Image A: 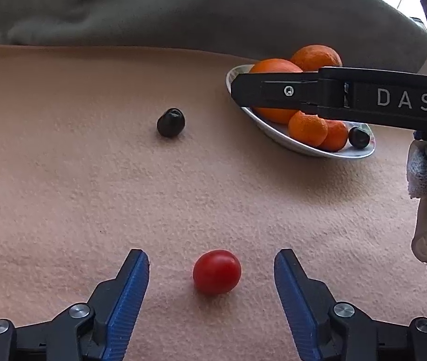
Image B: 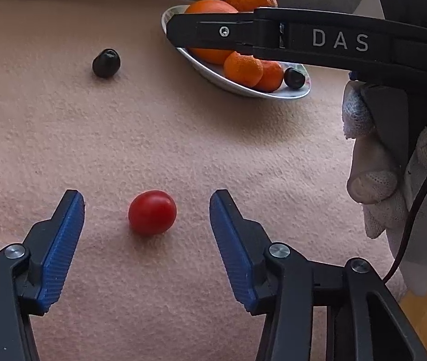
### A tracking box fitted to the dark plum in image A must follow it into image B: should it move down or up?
up

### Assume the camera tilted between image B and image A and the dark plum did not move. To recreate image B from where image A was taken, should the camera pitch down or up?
down

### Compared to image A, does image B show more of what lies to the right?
yes

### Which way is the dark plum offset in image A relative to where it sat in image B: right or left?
right

